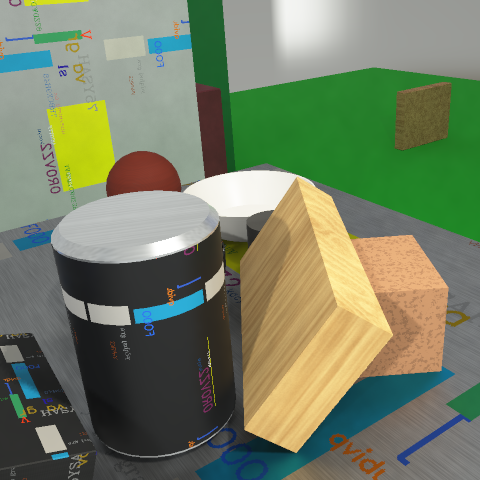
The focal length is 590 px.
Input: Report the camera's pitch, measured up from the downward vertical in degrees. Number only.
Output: 66
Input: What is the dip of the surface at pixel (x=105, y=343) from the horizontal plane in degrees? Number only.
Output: 90
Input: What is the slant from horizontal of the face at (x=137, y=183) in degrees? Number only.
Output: 64
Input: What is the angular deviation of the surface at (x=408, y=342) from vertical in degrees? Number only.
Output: 0
